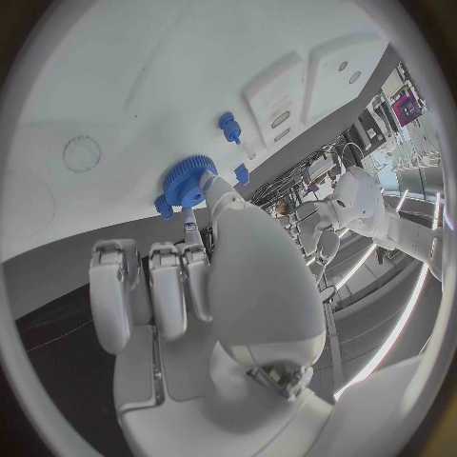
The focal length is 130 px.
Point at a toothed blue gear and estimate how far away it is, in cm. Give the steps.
Position in the image: (181, 186)
Edges: (176, 205), (200, 155)
Apparent span = sqrt((200 - 176)^2 + (205 - 155)^2) = 55 px
Physical span ≈ 5.3 cm
Distance from the camera = focal length * physical span / apparent span = 130 * 5.3 / 55 = 12.5 cm
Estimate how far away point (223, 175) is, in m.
0.189
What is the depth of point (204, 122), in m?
0.082
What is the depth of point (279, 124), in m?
0.118
